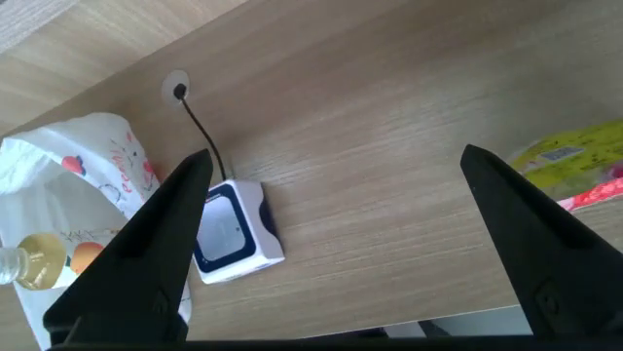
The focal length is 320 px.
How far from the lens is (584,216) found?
11.92 inches

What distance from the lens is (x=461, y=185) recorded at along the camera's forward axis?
0.34 metres

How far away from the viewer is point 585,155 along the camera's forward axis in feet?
0.78
